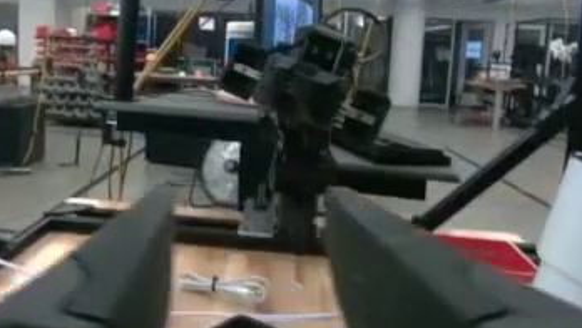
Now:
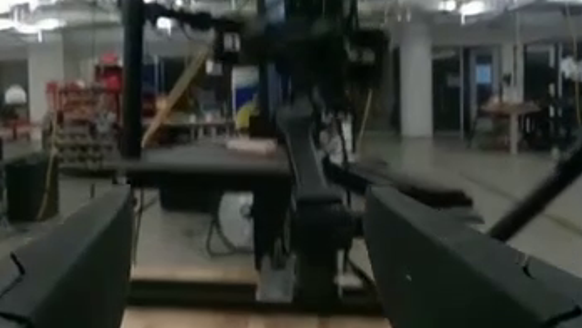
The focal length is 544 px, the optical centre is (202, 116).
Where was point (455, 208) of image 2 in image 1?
[432, 167]
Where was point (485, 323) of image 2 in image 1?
on the gripper
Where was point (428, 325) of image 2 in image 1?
on the gripper
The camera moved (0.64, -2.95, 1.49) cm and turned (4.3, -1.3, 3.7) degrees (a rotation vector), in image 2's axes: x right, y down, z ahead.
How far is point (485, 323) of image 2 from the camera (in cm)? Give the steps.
In image 1: it moves with the camera, so can't triangulate
Estimated depth ≈ 6.8 cm
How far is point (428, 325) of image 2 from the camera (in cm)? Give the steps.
In image 1: it moves with the camera, so can't triangulate
Estimated depth ≈ 8.1 cm
